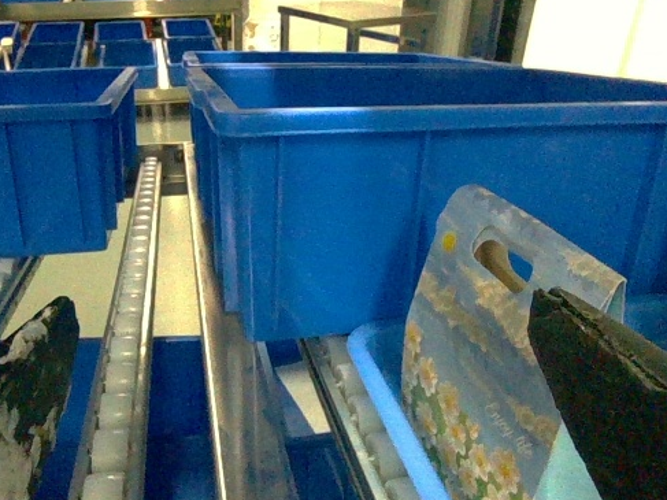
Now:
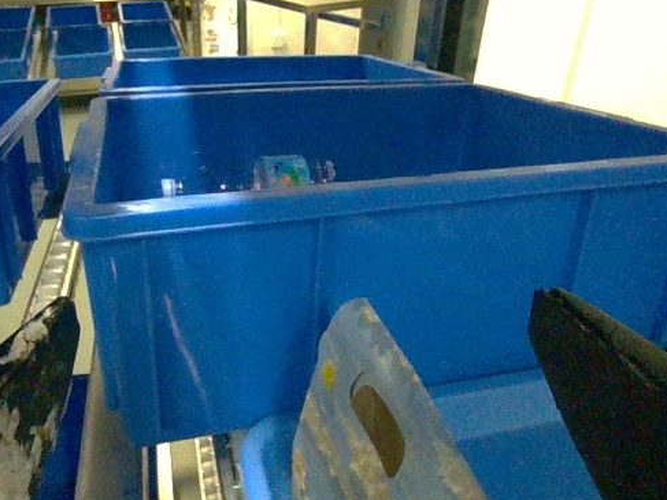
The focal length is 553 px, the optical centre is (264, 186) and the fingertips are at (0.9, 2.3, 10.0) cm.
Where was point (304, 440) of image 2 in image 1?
[420, 310]
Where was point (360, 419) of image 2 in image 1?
[483, 264]
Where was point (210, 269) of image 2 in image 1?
[333, 170]
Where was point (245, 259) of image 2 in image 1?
[363, 164]
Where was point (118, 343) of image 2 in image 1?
[250, 234]
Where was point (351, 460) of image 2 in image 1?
[476, 298]
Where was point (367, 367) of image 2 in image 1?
[489, 224]
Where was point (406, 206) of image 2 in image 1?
[499, 125]
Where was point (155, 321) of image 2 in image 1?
[283, 214]
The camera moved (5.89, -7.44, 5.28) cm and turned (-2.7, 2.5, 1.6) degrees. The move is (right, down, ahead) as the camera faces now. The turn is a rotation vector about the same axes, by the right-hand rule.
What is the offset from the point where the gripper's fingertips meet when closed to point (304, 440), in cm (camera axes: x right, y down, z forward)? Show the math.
Match in image 1: (420, 310)
Lens distortion: small
Corrected for the turn = (420, 310) rotated by (2.7, -2.5, -1.6) degrees = (396, 278)
Parallax in y = 278 - 440 = -162 px
Pixels from centre = 278 - 186 = 92 px
Depth = (focal length * move down - pixels from centre * move ahead) / parallax = (553 * (-7.44) - 92 * 5.28) / (-162) = (-4114.32 - 485.76) / (-162) = -4600.08 / (-162) = 28.4 cm
Right of the camera: about 2.1 cm
Down from the camera: about 13.2 cm
Offset = (right, down, depth) - fingertips = (2.1, 13.2, 28.4) - (0.9, 2.3, 10.0) = (1.2, 10.9, 18.4) cm
Between the fingers? no
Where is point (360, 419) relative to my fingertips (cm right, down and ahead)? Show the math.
Match in image 1: (483, 264)
Lens distortion: small
Corrected for the turn = (483, 264) rotated by (2.7, -2.5, -1.6) degrees = (456, 231)
Parallax in y = 231 - 419 = -188 px
Pixels from centre = 231 - 186 = 45 px
Depth = (focal length * move down - pixels from centre * move ahead) / parallax = (553 * (-7.44) - 45 * 5.28) / (-188) = (-4114.32 - 237.6) / (-188) = -4351.92 / (-188) = 23.1 cm
Right of the camera: about 4.1 cm
Down from the camera: about 9.9 cm
Offset = (right, down, depth) - fingertips = (4.1, 9.9, 23.1) - (0.9, 2.3, 10.0) = (3.2, 7.6, 13.1) cm
Between the fingers? no
